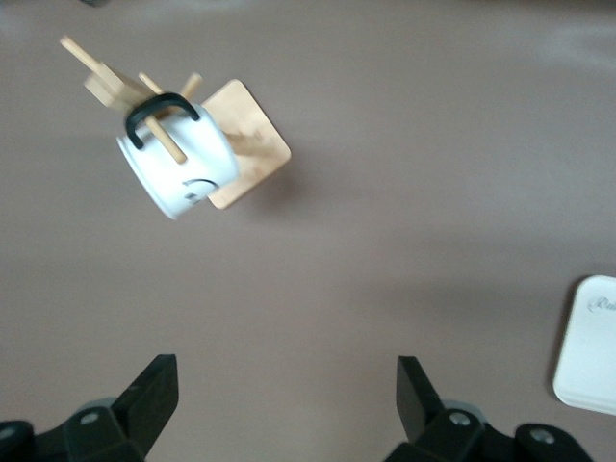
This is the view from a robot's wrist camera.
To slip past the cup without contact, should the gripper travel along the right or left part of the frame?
Right.
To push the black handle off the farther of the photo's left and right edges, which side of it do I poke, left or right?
Left.
